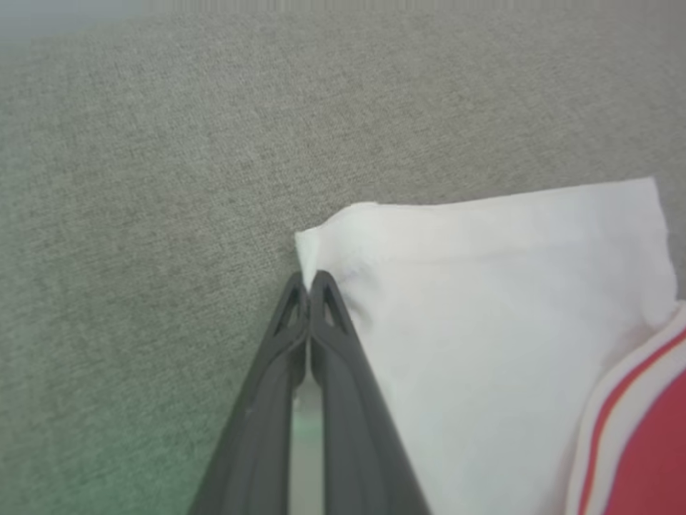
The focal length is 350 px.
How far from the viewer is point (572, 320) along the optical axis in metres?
0.12

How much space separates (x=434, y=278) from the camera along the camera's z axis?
0.388 feet

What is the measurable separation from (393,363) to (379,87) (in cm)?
11.0

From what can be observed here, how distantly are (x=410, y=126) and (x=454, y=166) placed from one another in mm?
23

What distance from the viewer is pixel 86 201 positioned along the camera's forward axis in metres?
0.10

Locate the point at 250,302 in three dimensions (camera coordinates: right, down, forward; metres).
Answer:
(-0.027, 0.013, 0.099)

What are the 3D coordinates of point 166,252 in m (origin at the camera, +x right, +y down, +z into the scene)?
(-0.052, -0.001, 0.098)

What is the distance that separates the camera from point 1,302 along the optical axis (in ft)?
0.27

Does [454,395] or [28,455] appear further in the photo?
[454,395]

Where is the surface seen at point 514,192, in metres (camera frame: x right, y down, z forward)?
(0.067, -0.025, 0.142)

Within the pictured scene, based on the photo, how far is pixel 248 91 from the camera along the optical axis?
0.13 meters

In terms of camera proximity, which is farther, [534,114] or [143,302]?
[534,114]

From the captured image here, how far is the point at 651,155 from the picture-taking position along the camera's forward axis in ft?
0.58

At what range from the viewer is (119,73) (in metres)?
0.12

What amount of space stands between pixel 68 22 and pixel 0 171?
7.3 cm

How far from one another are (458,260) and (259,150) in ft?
0.26

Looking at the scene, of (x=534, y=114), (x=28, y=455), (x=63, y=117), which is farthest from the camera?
(x=534, y=114)

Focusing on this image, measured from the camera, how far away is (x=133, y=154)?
10.7 cm

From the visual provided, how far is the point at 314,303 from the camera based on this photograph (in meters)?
0.09

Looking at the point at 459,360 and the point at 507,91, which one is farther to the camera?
the point at 507,91

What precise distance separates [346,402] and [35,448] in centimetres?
7.9

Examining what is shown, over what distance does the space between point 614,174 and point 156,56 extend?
200 mm

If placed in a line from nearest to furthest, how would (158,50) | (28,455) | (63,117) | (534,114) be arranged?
1. (28,455)
2. (63,117)
3. (158,50)
4. (534,114)
